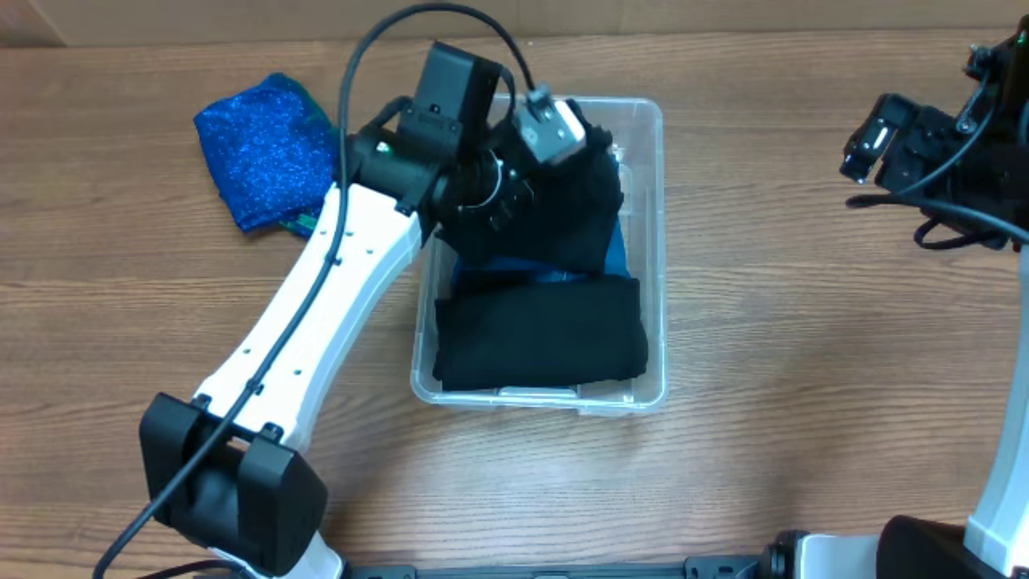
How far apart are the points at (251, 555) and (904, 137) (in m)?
0.53
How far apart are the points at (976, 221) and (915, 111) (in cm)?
9.5
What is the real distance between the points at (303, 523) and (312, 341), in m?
0.12
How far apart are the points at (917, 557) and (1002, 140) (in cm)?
26.8
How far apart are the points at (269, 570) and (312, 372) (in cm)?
12.7
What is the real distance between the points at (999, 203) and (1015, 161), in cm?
6.4
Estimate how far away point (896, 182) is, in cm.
54.4
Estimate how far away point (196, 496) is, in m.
0.46
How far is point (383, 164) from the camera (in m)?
0.51
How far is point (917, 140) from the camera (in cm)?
53.8
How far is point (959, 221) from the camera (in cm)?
54.8
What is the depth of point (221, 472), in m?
0.46
